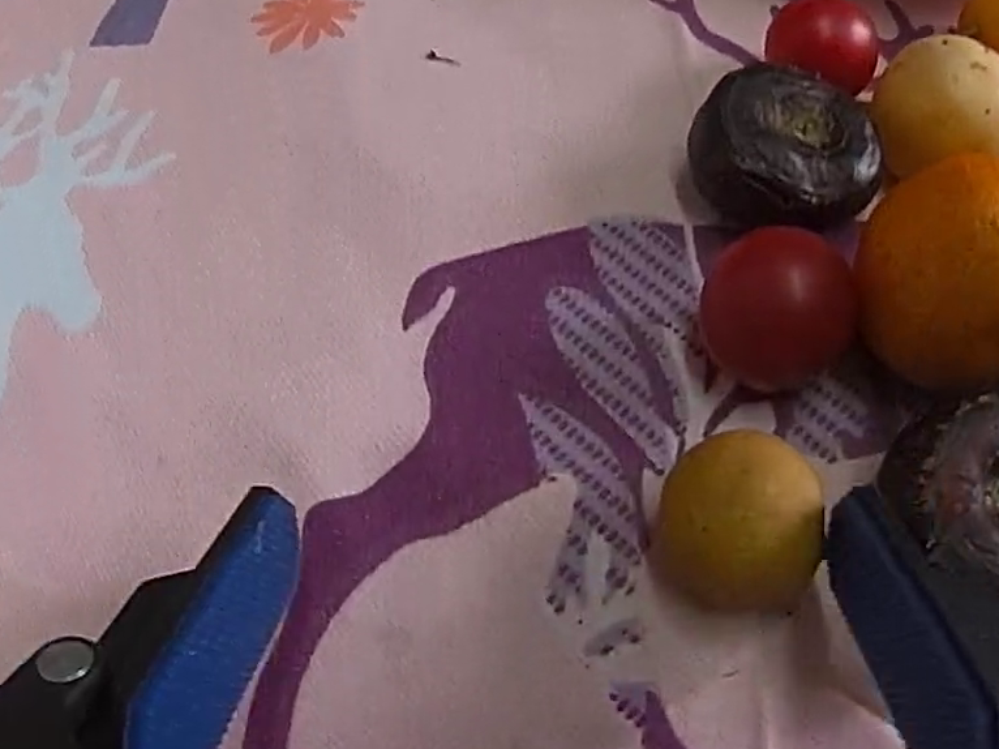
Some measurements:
- Of right or left, which half of the picture contains the tan fruit @ (x=951, y=94)?
(A) right
(B) left
- A
- To have a horizontal scan of the image reach the tan fruit @ (x=951, y=94) only after the small red tomato @ (x=777, y=295), should it begin at the right or left edge?
(A) right
(B) left
- B
- Should a person facing the camera turn right to look at the small red tomato @ (x=777, y=295)?
(A) yes
(B) no
- B
